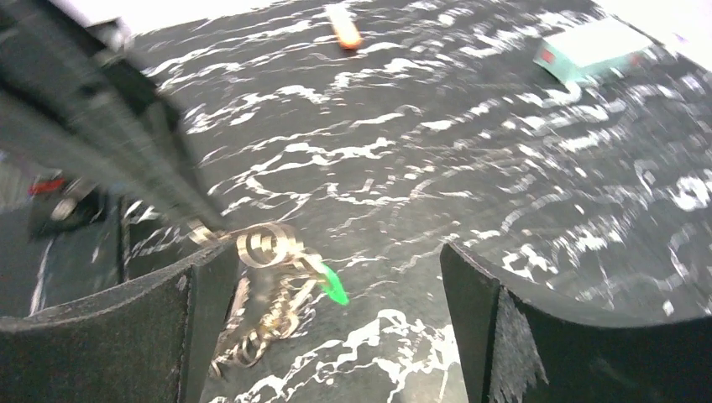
So how far away from us is the spot at column 81, row 369 in this picture? -> approx. 63 millimetres
Looking at this photo, would you say the spot at column 364, row 179 is nearer to the camera than the white box seen at column 591, row 46? Reply YES or NO. -> YES
Tell me how far into the scene the spot at column 394, row 191 sits, measured from the camera. -> approx. 363 millimetres
Not the pixel distance, the real one: how far is the spot at column 267, row 67 from the white box seen at column 591, row 46? -> approx. 414 millimetres
What's the camera's distance to the spot at column 621, row 253? -> approx. 312 millimetres
Order the spot at column 280, row 369 and the spot at column 267, row 67 by distance to the camera: which is closest? -> the spot at column 280, row 369
